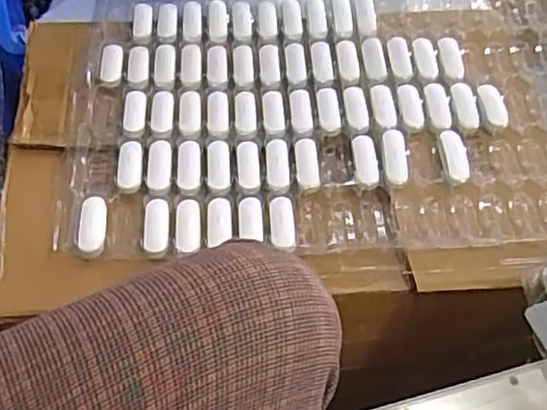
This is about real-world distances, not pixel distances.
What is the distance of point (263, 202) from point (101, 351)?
34.2 centimetres

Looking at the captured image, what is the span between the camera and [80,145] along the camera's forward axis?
0.69 metres

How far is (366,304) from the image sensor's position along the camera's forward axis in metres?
0.63

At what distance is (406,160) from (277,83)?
0.575ft

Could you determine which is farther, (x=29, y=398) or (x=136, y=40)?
(x=136, y=40)

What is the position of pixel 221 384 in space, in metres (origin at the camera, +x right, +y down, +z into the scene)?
(-0.028, 0.097, 0.348)

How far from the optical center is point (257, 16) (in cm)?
82.1

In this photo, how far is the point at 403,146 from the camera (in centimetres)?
70.2

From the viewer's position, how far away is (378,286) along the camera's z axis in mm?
619

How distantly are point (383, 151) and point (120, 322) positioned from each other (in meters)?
0.41

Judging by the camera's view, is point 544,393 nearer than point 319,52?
Yes

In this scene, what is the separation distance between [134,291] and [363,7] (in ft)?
1.90

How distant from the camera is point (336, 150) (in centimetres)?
70.7

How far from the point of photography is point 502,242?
2.026ft

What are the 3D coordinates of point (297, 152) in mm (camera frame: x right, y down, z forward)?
(25, -56, 693)

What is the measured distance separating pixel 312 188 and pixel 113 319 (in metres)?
0.35

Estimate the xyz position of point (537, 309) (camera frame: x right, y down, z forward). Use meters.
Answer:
(0.197, 0.078, 0.488)

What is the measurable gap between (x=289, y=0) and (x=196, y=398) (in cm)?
60.3

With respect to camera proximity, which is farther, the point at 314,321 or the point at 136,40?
the point at 136,40

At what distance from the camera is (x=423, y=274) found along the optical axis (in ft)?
2.01

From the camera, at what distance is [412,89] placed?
2.468 feet

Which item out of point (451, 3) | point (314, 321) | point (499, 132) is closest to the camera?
point (314, 321)

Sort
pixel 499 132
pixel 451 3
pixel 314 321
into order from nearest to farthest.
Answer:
pixel 314 321
pixel 499 132
pixel 451 3
